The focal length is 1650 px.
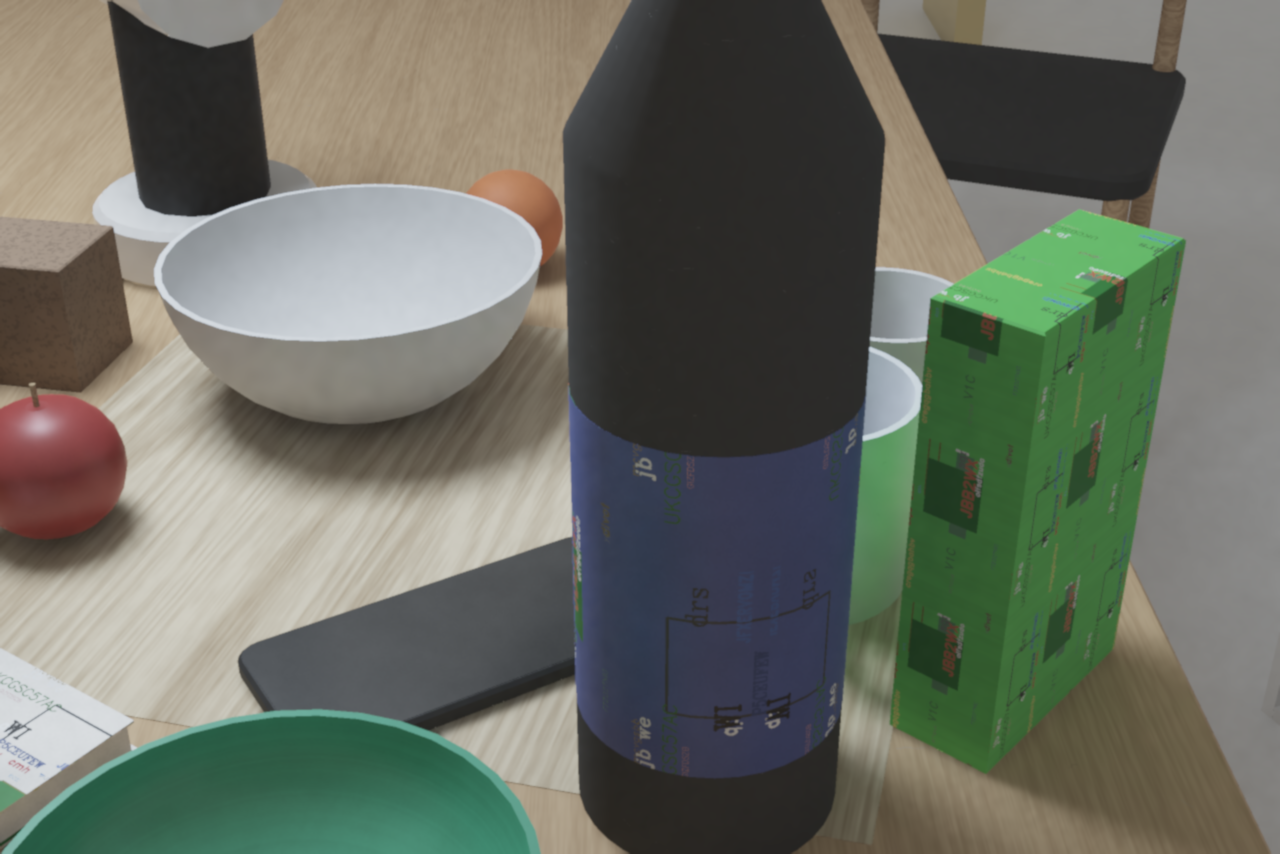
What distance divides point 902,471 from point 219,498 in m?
0.301

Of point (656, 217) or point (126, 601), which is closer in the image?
point (656, 217)

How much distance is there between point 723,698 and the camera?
1.621 feet

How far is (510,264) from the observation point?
2.704 feet

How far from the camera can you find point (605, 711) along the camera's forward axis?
516mm

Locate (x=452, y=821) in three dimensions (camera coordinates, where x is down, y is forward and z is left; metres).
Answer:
(0.123, 0.515, 0.058)

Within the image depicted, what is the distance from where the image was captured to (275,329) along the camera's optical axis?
83.6 centimetres

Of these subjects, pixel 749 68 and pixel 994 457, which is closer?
pixel 749 68

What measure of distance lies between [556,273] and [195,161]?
0.673 ft

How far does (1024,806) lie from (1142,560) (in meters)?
1.448

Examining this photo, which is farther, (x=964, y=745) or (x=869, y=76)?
(x=869, y=76)

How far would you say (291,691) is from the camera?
23.46 inches

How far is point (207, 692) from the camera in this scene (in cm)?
60.8

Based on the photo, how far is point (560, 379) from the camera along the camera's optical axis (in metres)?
0.820

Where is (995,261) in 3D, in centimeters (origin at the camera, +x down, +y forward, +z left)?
(-5.3, 53.0, -11.4)

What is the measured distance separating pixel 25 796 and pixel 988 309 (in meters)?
0.346

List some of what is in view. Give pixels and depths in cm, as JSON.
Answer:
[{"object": "bowl", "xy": [350, 290], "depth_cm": 86.0}]

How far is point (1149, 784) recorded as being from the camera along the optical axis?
566mm
